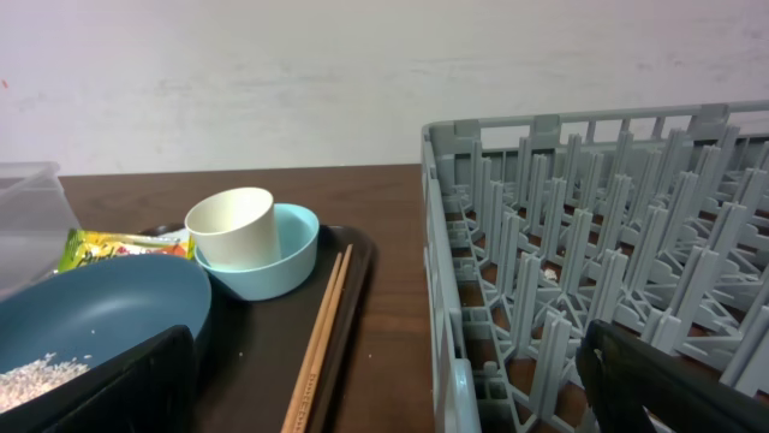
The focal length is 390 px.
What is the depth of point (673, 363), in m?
0.071
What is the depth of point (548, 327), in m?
0.212
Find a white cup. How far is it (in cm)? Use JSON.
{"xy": [228, 218], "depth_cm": 36.1}
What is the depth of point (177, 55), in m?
0.575
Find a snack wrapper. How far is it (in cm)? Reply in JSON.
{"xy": [91, 247], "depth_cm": 38.0}
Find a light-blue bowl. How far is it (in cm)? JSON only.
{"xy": [268, 282], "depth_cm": 34.7}
